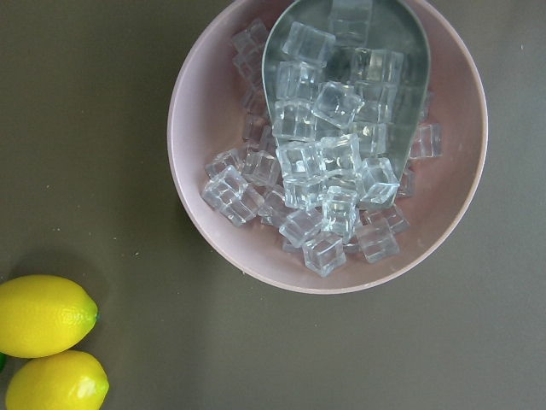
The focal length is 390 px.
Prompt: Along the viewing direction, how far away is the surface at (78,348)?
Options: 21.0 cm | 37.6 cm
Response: 37.6 cm

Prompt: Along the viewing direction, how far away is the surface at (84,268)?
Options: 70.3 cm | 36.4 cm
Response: 36.4 cm

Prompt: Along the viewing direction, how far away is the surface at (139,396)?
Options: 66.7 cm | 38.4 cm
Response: 38.4 cm

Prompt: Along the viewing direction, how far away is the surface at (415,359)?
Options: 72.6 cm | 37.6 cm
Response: 37.6 cm

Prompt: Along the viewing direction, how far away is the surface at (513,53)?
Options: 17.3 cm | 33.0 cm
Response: 33.0 cm

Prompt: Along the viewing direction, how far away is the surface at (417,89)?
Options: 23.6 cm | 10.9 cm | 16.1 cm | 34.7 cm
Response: 23.6 cm

